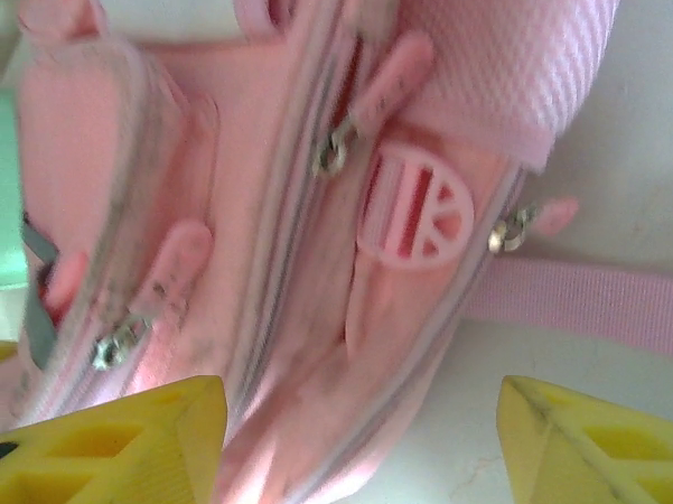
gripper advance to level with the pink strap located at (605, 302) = 5.9 centimetres
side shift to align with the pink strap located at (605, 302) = Right: 8.5 centimetres
